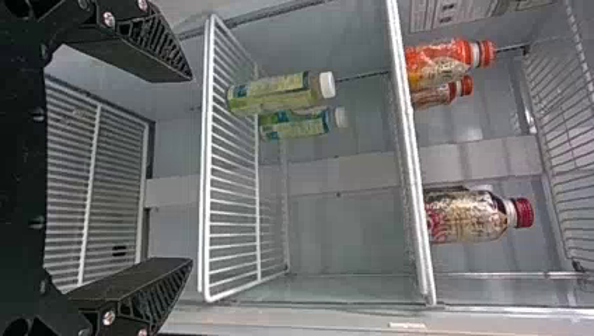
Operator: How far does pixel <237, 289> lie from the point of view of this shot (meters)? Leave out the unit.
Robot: 0.477
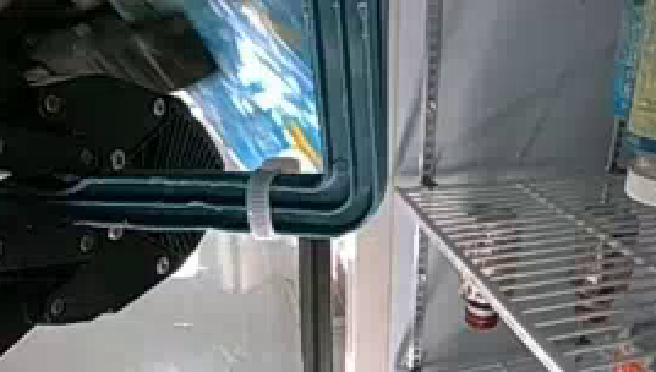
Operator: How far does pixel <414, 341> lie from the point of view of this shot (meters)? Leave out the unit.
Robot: 0.699
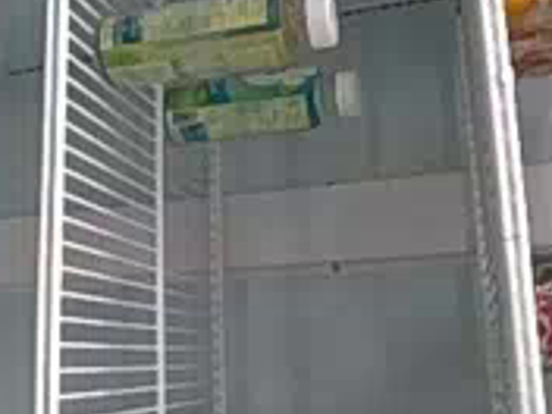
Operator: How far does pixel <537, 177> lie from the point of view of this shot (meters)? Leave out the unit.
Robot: 0.704
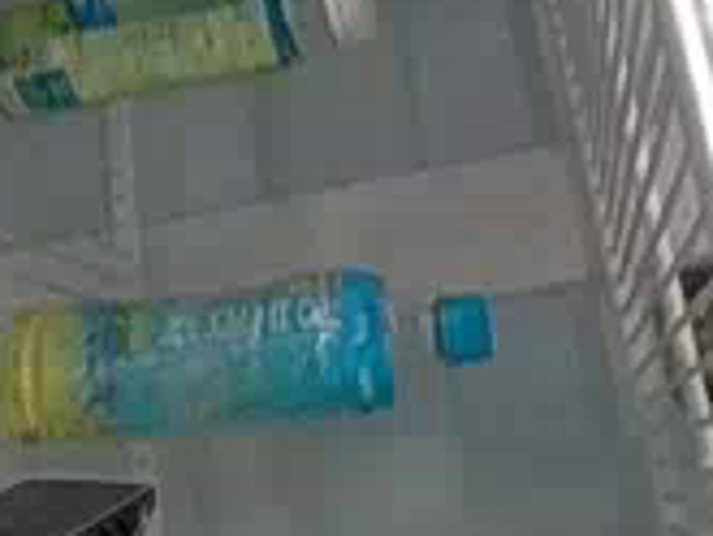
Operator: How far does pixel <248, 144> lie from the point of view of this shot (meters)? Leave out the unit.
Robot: 0.607
